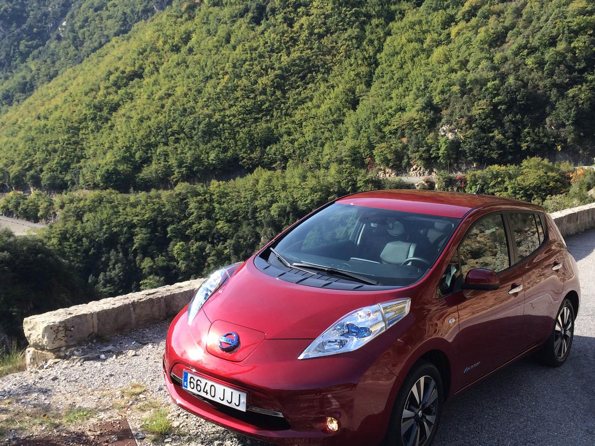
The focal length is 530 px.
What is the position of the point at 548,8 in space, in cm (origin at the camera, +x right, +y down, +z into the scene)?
(3199, -2735, 6477)

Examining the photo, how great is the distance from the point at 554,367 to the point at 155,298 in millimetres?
4044

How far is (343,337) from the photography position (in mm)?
2957

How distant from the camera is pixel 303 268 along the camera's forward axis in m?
3.73

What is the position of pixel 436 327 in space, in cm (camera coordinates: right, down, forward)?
(85, 64, 324)

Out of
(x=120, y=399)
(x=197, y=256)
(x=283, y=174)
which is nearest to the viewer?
(x=120, y=399)

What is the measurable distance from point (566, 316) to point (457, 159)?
61274 millimetres

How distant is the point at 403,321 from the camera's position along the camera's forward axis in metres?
3.08

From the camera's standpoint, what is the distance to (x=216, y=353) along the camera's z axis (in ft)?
10.2

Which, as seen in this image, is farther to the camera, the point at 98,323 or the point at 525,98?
the point at 525,98

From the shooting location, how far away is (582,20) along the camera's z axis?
58.1m

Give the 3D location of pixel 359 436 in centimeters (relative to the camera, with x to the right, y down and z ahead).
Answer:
(34, 114, 290)

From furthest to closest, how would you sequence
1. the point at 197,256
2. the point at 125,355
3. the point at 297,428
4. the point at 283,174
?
the point at 283,174 → the point at 197,256 → the point at 125,355 → the point at 297,428

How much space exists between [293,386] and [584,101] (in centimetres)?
6215

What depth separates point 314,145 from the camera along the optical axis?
79358 millimetres

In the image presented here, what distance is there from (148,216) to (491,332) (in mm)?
60045

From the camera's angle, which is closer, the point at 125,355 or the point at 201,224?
the point at 125,355

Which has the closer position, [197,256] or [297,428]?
[297,428]

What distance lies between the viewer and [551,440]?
357 centimetres

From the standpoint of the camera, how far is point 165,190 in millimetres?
77041

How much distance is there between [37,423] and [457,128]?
6401 centimetres

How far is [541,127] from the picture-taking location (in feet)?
192

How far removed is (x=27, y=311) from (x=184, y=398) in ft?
104
